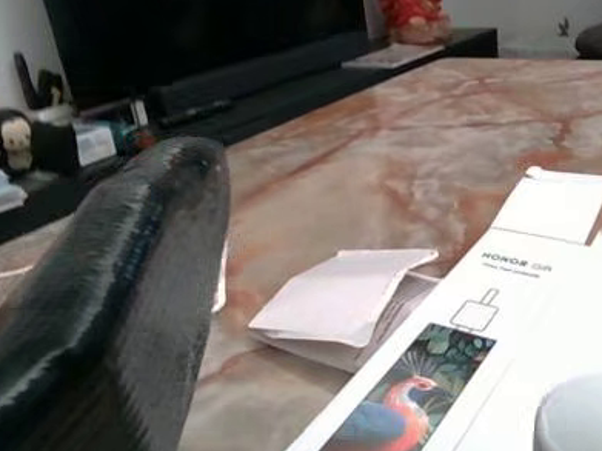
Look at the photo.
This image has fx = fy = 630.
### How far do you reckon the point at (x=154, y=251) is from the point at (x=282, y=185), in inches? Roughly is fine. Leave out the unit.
21

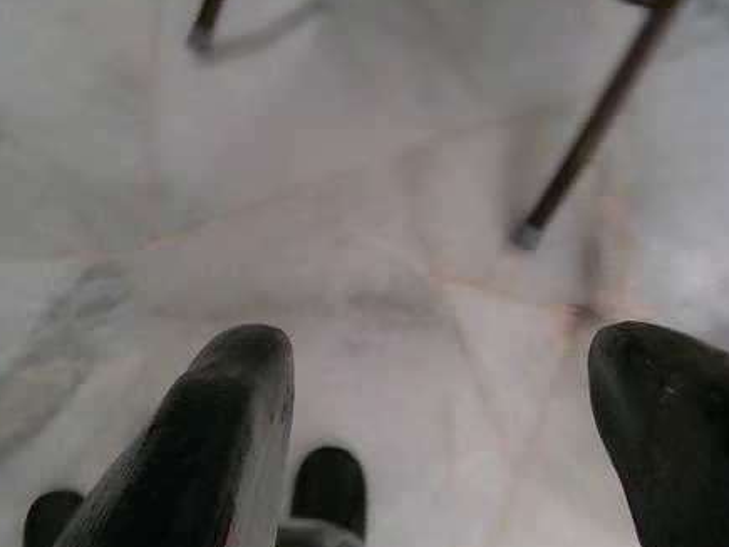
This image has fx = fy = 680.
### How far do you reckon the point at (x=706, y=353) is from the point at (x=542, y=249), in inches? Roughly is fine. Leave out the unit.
25

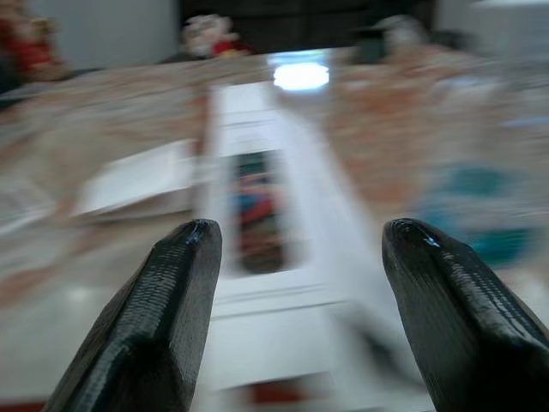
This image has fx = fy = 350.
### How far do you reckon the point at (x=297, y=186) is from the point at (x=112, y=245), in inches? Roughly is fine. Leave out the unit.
6

